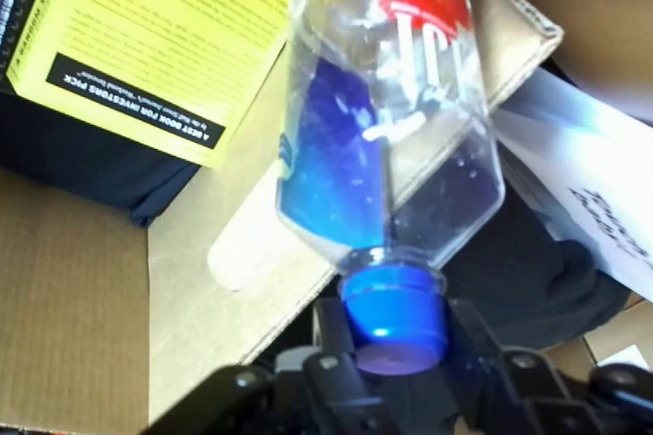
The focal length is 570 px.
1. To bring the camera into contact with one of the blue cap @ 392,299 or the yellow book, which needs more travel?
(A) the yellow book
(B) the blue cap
(A)
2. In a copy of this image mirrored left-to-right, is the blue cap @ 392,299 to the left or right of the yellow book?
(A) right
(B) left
(B)
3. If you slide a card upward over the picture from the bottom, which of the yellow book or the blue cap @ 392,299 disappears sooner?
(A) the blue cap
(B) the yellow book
(A)
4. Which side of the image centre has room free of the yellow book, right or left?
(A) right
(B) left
(A)
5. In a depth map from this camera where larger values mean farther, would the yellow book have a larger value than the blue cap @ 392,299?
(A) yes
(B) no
(A)
